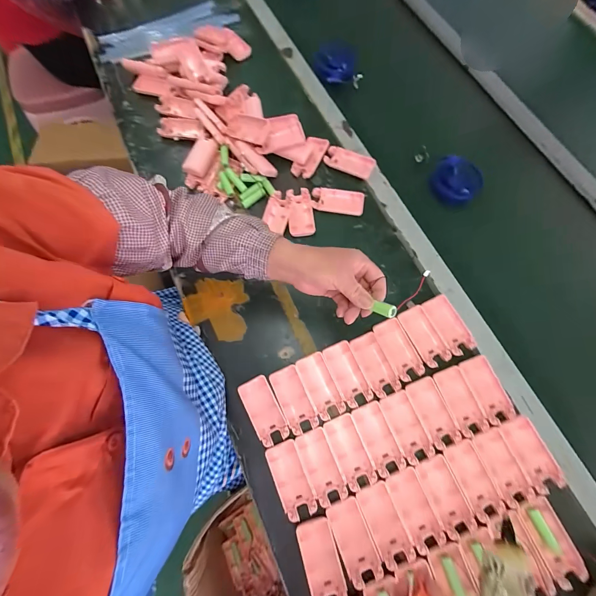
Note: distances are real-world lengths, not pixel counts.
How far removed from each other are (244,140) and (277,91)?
224 mm

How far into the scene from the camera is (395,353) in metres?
0.451

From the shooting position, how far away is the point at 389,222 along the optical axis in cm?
53.3

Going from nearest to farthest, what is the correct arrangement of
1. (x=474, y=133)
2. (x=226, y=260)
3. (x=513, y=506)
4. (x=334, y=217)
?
(x=226, y=260), (x=513, y=506), (x=334, y=217), (x=474, y=133)

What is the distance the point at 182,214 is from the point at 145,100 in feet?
1.558

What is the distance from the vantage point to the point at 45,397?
172 mm

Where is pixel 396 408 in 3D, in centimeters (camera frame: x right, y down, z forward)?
(14.7, 16.4, 42.5)

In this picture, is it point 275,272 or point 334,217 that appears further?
point 334,217

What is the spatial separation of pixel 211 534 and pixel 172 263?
2.166 feet

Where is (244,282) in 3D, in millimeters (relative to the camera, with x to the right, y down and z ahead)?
(-91, -26, 491)

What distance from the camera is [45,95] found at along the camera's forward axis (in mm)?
991

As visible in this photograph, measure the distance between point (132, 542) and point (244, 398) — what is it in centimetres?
23.7

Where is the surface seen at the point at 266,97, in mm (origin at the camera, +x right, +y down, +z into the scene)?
(-73, -474, 677)

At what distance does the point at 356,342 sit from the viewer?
0.450 m

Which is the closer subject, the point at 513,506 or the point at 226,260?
the point at 226,260

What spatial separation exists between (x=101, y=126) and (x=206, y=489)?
1.287 meters

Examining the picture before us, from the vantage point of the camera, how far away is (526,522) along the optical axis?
1.251 ft

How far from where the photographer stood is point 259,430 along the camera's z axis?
0.420 meters

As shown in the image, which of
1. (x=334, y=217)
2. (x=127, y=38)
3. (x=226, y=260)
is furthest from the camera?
(x=127, y=38)

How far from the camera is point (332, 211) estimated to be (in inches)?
21.13

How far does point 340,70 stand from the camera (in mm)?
652

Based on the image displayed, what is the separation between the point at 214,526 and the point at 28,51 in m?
1.480

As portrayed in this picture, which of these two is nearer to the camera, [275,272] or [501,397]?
[275,272]
